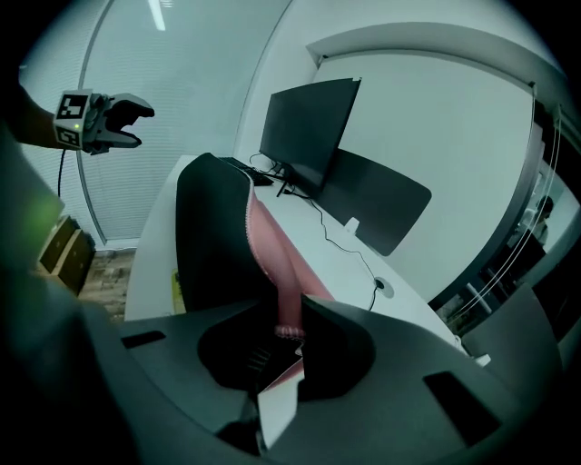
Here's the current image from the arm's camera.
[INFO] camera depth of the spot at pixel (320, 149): 40 centimeters
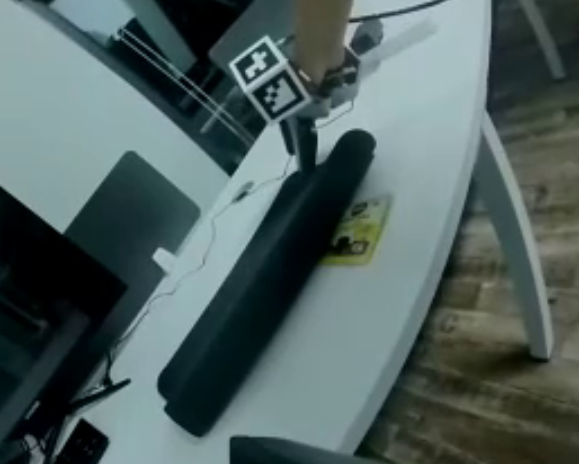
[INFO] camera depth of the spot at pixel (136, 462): 36 centimeters
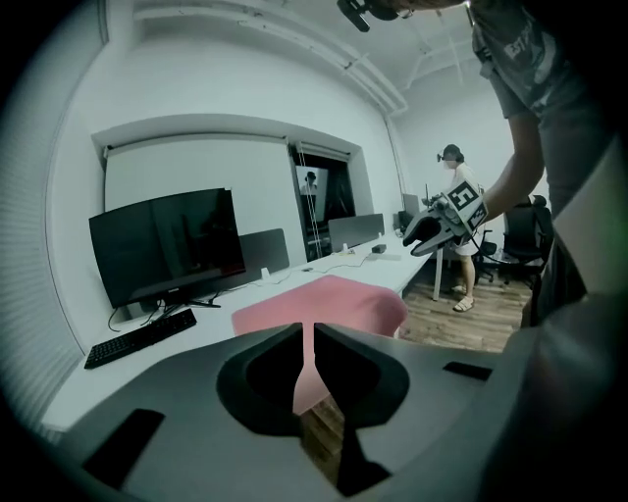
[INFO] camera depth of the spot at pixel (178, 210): 43 centimeters
